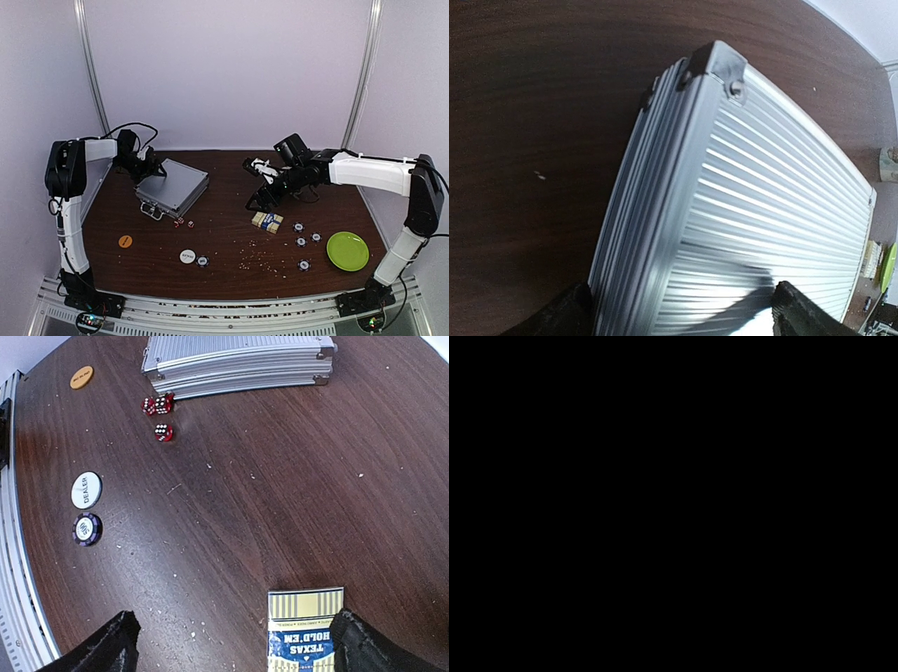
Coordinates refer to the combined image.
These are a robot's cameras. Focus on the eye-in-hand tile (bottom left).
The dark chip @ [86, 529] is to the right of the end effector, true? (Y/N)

N

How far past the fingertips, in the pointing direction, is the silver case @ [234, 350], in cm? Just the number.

20.8

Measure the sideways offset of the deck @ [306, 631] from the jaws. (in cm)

right 6.2

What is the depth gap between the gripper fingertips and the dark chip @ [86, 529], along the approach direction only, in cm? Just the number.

15.4

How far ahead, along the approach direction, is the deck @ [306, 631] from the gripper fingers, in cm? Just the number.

5.8

